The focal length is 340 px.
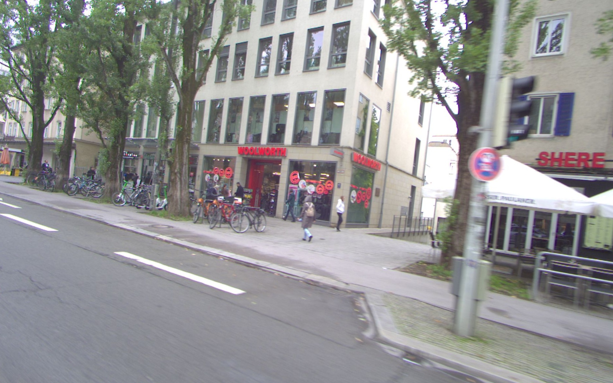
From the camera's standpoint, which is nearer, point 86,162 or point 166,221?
point 166,221

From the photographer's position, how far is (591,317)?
593cm

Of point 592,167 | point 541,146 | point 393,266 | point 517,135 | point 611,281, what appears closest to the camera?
point 517,135

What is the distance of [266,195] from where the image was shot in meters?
28.4

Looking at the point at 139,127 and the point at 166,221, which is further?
the point at 139,127

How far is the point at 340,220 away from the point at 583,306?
34.0 ft

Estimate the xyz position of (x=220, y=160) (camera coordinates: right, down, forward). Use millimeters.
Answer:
(-6415, -2191, 25584)

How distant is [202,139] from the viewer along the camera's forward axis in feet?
81.0

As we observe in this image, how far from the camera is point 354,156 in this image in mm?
18342

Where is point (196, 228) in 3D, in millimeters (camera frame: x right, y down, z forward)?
(-3790, 1248, 11737)

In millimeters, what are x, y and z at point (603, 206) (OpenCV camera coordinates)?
(6765, 330, 7497)

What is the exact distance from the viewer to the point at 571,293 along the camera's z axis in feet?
24.4

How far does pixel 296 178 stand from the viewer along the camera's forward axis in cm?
1978

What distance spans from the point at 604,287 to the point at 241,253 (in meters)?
8.49

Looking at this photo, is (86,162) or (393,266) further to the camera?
(86,162)

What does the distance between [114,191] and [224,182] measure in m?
6.85

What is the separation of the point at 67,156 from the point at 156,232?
15.6m

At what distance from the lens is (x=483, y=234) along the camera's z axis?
4257mm

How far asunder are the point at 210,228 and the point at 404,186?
1779 cm

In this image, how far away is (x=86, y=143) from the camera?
36464mm

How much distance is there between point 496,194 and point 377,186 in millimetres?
13024

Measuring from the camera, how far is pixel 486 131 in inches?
169

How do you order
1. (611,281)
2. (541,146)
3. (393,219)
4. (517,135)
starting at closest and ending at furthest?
(517,135) → (611,281) → (541,146) → (393,219)
